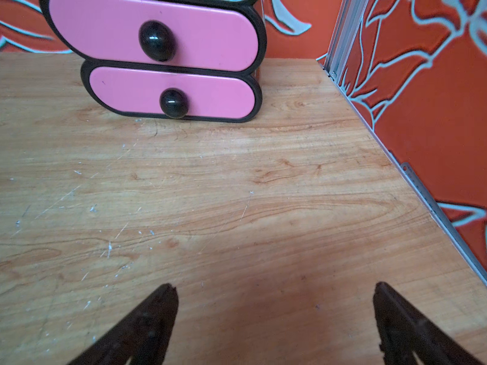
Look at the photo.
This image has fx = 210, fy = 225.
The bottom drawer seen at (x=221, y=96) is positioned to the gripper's left.
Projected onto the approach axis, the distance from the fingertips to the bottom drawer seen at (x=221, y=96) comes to 195 mm.
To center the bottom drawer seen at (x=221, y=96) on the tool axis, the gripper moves 64 mm left and 60 mm up.
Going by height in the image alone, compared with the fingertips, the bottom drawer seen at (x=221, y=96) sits higher.
